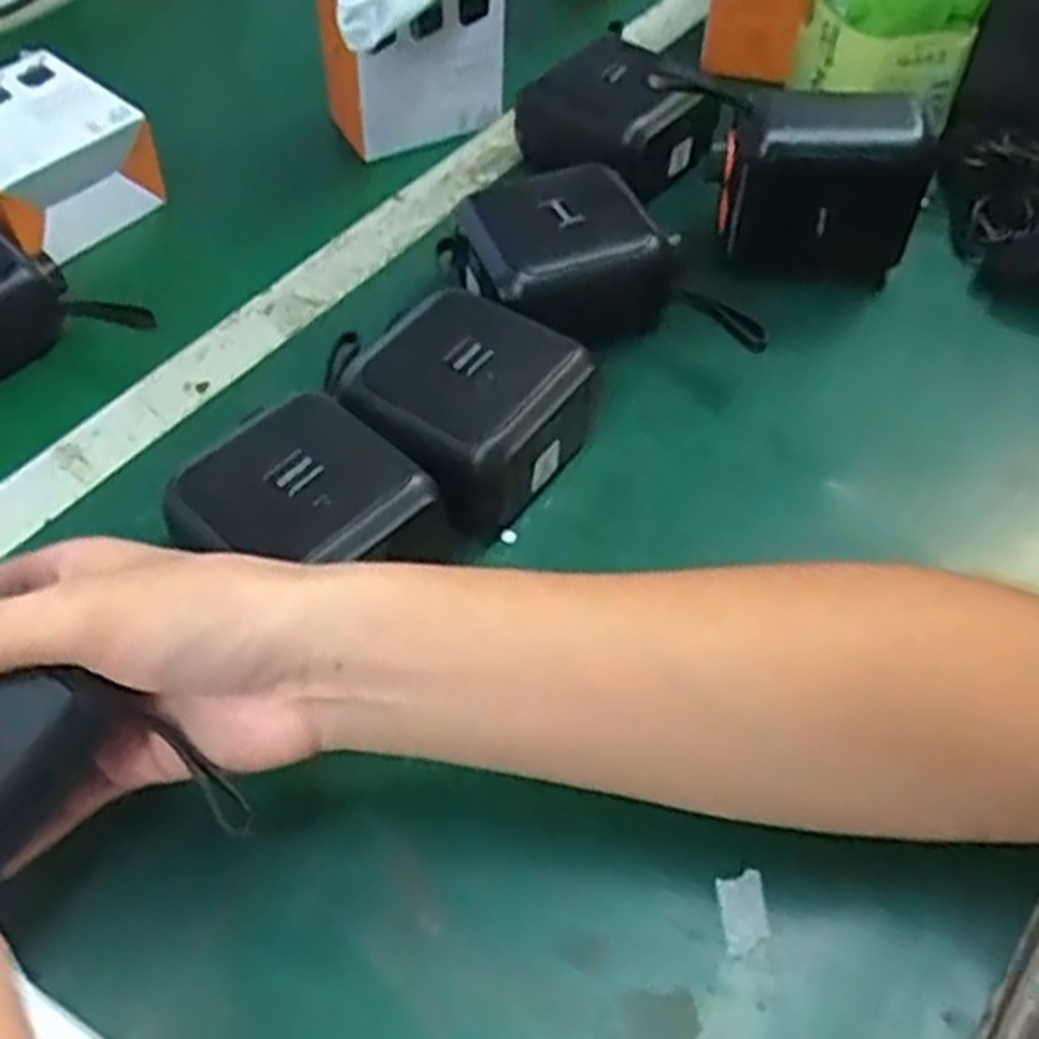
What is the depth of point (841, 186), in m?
0.511
